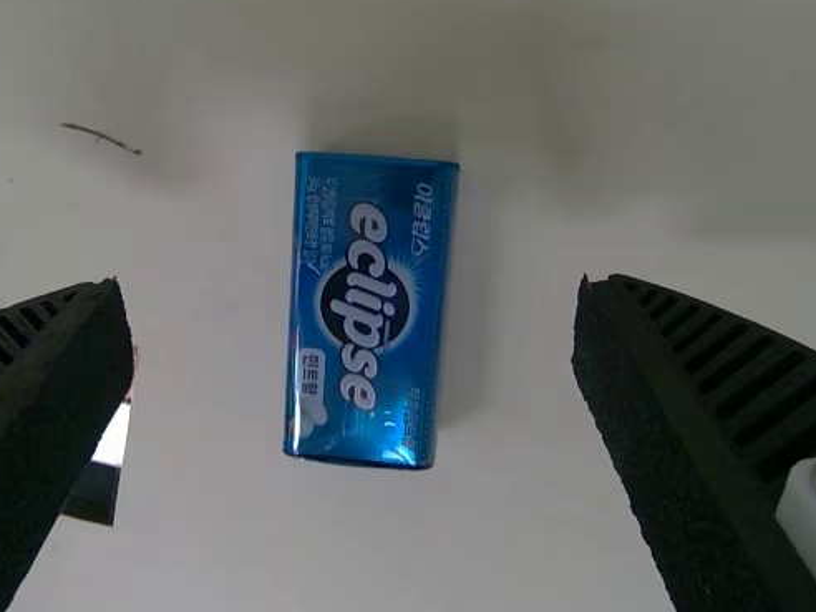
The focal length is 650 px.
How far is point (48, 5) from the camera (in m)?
0.169
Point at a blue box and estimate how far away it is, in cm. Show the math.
Location: (374, 214)
Opposite edges: (353, 463), (377, 158)
Apparent size = √((377 - 353)² + (463 - 158)²) = 306 px
Actual size ≈ 7.6 cm
Depth = focal length · actual size / apparent size = 650 · 7.6 / 306 = 16.1 cm
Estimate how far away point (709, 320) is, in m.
0.096
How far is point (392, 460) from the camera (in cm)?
16.1
